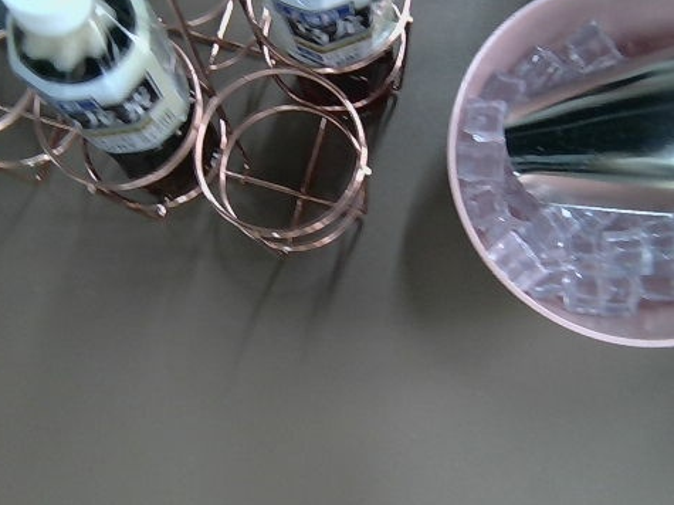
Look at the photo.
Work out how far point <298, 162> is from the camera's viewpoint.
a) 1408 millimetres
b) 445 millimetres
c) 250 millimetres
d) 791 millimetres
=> b) 445 millimetres
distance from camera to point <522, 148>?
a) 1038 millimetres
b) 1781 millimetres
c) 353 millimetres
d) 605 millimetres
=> c) 353 millimetres
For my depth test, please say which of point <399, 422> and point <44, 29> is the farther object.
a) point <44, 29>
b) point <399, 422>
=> b) point <399, 422>
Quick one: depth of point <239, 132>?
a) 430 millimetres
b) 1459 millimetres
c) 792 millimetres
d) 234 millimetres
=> a) 430 millimetres
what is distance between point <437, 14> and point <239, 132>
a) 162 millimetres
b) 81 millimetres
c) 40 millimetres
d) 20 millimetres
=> a) 162 millimetres
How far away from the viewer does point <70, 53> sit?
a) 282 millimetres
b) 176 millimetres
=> a) 282 millimetres
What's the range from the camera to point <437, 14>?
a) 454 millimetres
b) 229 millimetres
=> a) 454 millimetres
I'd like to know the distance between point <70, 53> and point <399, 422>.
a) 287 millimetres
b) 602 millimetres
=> a) 287 millimetres
